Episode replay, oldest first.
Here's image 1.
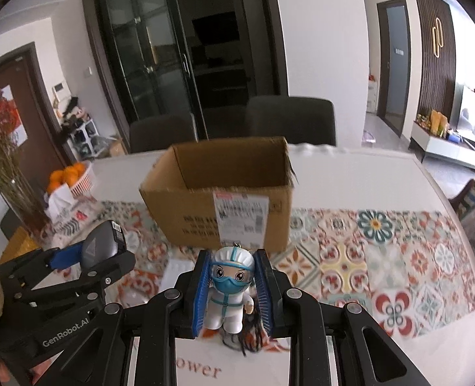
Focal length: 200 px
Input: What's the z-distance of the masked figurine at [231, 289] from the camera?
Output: 9.4 cm
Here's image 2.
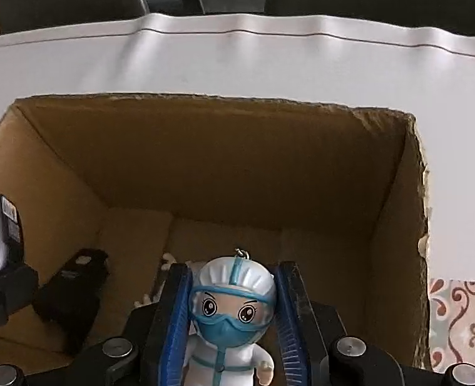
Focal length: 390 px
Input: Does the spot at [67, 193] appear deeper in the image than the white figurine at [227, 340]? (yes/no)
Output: yes
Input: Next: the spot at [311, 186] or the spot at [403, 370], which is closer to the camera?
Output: the spot at [403, 370]
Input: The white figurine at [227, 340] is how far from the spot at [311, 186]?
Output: 13.1 cm
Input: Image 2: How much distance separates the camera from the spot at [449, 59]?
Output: 36.3 cm
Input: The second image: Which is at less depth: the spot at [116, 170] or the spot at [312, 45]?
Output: the spot at [116, 170]
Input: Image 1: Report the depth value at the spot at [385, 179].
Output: 45.8 cm
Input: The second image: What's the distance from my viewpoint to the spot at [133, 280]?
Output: 29.4 cm
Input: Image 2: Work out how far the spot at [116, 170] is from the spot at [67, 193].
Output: 5.2 cm
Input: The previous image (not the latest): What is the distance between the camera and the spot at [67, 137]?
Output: 148.3 cm
